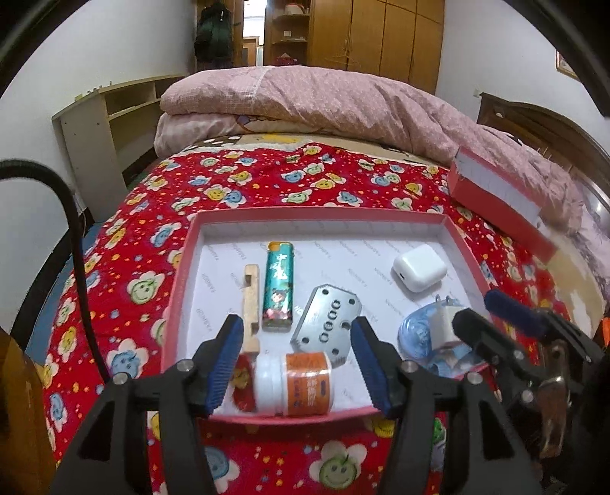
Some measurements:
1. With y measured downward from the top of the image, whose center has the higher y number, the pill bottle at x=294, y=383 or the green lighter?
the pill bottle
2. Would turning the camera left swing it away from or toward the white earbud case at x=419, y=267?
away from
